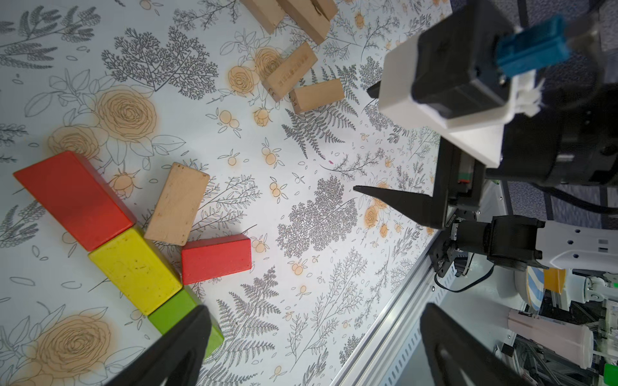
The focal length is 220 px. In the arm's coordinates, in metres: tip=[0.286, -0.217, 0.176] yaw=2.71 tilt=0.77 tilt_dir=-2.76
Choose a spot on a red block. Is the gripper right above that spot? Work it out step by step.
Red block: at (220, 256)
Where the gripper would land: (235, 257)
Gap right in the picture ≈ -0.013 m
Gap up in the picture ≈ 0.003 m
Picture right, in the arm's axes = (cos(yaw), sin(yaw)) = (cos(2.71), sin(2.71)) = (-0.908, 0.418)
Picture up, in the arm's axes = (-sin(yaw), cos(yaw)) = (-0.418, -0.908)
Move = gap right × picture right + gap up × picture up = -0.013 × (-0.908, 0.418) + 0.003 × (-0.418, -0.908) = (0.011, -0.008) m
Goal = tip + move = (0.286, -0.217) + (0.011, -0.008) = (0.297, -0.225) m
Length of the move = √(0.011² + (-0.008)²) = 0.014 m
Lined up (within 0.02 m)? 0.014 < 0.02, so yes
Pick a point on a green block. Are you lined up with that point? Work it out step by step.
Green block: at (183, 302)
Where the gripper would land: (235, 257)
Gap right in the picture ≈ -0.040 m
Gap up in the picture ≈ -0.030 m
Picture right, in the arm's axes = (cos(yaw), sin(yaw)) = (cos(2.71), sin(2.71)) = (-0.908, 0.418)
Picture up, in the arm's axes = (-sin(yaw), cos(yaw)) = (-0.418, -0.908)
Move = gap right × picture right + gap up × picture up = -0.040 × (-0.908, 0.418) + (-0.030) × (-0.418, -0.908) = (0.049, 0.011) m
Goal = tip + move = (0.286, -0.217) + (0.049, 0.011) = (0.335, -0.206) m
Length of the move = √(0.049² + 0.011²) = 0.050 m
Lined up (within 0.02 m)? 0.050 ≥ 0.02, so no
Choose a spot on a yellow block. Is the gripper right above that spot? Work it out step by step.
Yellow block: at (129, 259)
Where the gripper would land: (235, 257)
Gap right in the picture ≈ -0.076 m
Gap up in the picture ≈ 0.008 m
Picture right, in the arm's axes = (cos(yaw), sin(yaw)) = (cos(2.71), sin(2.71)) = (-0.908, 0.418)
Picture up, in the arm's axes = (-sin(yaw), cos(yaw)) = (-0.418, -0.908)
Move = gap right × picture right + gap up × picture up = -0.076 × (-0.908, 0.418) + 0.008 × (-0.418, -0.908) = (0.066, -0.039) m
Goal = tip + move = (0.286, -0.217) + (0.066, -0.039) = (0.352, -0.256) m
Length of the move = √(0.066² + (-0.039)²) = 0.077 m
Lined up (within 0.02 m)? 0.077 ≥ 0.02, so no
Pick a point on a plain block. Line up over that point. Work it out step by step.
Plain block: at (181, 196)
Where the gripper would land: (235, 257)
Gap right in the picture ≈ -0.045 m
Gap up in the picture ≈ 0.052 m
Picture right, in the arm's axes = (cos(yaw), sin(yaw)) = (cos(2.71), sin(2.71)) = (-0.908, 0.418)
Picture up, in the arm's axes = (-sin(yaw), cos(yaw)) = (-0.418, -0.908)
Move = gap right × picture right + gap up × picture up = -0.045 × (-0.908, 0.418) + 0.052 × (-0.418, -0.908) = (0.019, -0.066) m
Goal = tip + move = (0.286, -0.217) + (0.019, -0.066) = (0.305, -0.283) m
Length of the move = √(0.019² + (-0.066)²) = 0.069 m
Lined up before the move (within 0.02 m)? 0.069 ≥ 0.02, so no
